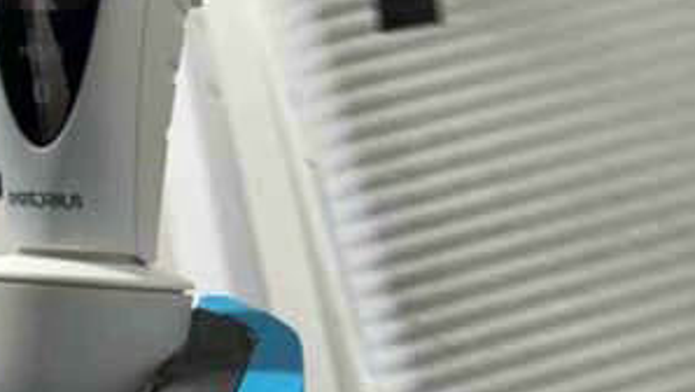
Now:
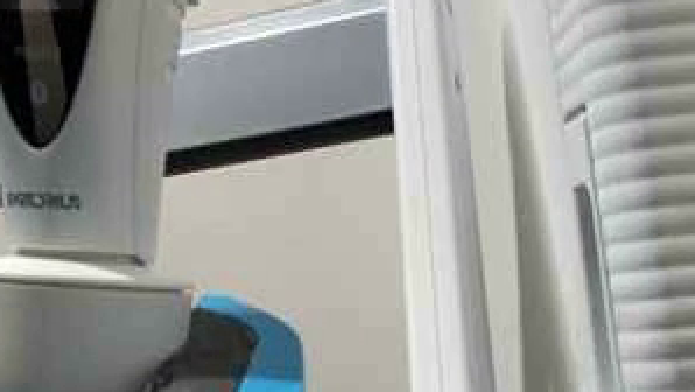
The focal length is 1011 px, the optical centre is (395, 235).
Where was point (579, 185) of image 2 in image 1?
[310, 160]
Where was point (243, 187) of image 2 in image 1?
hidden
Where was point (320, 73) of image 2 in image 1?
hidden
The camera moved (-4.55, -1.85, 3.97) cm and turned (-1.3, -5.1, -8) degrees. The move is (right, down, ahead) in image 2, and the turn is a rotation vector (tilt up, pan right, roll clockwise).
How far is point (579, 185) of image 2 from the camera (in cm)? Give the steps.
Match in image 1: (310, 160)
Lens distortion: small
Corrected for the turn = (310, 160) rotated by (1.3, 5.1, 8) degrees = (413, 132)
Parallax in x = 413 − 579 = -166 px
Pixels from centre = 413 − 395 = 18 px
Depth = (focal length × move right − pixels from centre × move ahead) ÷ parallax = (1011 × (-4.55) − 18 × 3.97) ÷ (-166) = (-4600.05 − 71.46) ÷ (-166) = -4671.51 ÷ (-166) = 28.1 cm
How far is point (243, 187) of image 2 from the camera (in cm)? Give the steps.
Match in image 1: hidden, so can't triangulate
Estimated depth ≈ 108.6 cm
